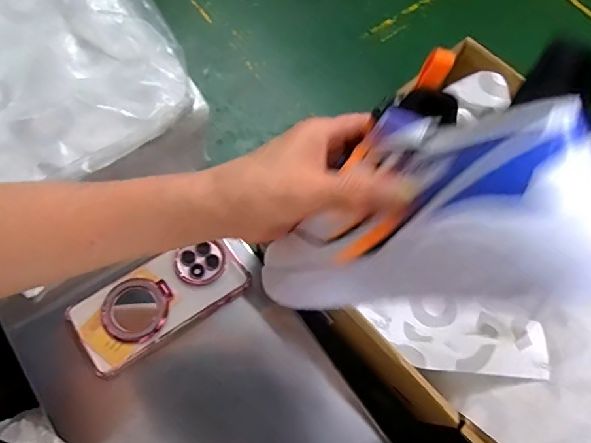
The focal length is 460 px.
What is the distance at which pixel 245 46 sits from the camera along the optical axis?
625 millimetres

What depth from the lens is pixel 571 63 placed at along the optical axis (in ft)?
0.622

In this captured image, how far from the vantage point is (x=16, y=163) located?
39.0 centimetres

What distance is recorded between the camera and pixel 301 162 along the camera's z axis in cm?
25.6

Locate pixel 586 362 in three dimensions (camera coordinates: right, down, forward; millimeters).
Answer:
(205, 100, 327)

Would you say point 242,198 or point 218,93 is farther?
point 218,93

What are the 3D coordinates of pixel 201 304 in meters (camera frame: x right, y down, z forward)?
(-0.090, 0.080, 0.440)

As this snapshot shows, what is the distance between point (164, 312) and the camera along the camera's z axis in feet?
1.425

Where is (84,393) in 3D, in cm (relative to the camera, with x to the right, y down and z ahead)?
(-24.2, 19.7, 52.4)

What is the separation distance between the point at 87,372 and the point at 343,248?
1.361 ft

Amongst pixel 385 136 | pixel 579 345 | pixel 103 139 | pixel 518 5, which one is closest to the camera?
pixel 385 136

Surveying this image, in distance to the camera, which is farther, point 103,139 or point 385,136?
point 103,139

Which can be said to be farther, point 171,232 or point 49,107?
point 49,107

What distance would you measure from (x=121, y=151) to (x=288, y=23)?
14.09 inches

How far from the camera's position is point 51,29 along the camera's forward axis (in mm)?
438

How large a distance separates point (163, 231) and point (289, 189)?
8.9 centimetres

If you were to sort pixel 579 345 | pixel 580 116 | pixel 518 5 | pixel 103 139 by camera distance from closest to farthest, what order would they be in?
pixel 580 116 < pixel 579 345 < pixel 103 139 < pixel 518 5

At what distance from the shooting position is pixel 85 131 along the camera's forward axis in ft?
1.346

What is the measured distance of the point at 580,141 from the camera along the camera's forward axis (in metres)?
0.185

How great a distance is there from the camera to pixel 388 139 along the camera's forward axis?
0.764 feet

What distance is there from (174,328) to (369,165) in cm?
27.3

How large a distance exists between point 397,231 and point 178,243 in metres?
0.140

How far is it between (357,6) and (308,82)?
148 millimetres
